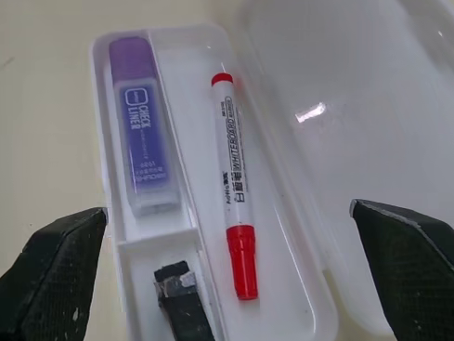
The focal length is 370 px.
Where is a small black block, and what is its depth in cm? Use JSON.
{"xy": [183, 313], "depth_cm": 15.1}
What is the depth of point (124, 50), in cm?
22.2
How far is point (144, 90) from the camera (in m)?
0.21
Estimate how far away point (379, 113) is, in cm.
15.9
